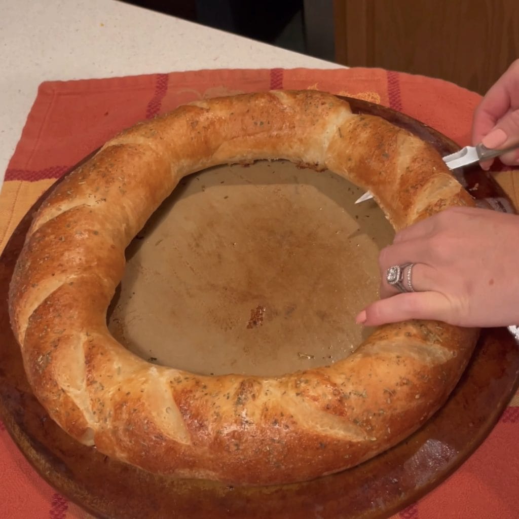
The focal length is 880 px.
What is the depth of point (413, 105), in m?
0.798
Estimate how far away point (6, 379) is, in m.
0.634
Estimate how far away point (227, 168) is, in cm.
74.1
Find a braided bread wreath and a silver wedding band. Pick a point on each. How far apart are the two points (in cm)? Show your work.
Braided bread wreath: pixel (227, 403), depth ≈ 56.4 cm
Silver wedding band: pixel (401, 277), depth ≈ 56.1 cm
Gap in the image plane ≈ 13.6 cm
Depth gap = 56.4 - 56.1 = 0.3 cm
Distance = √(gap in the image plane² + depth gap²) = √(13.6² + 0.3²) = 13.6 cm
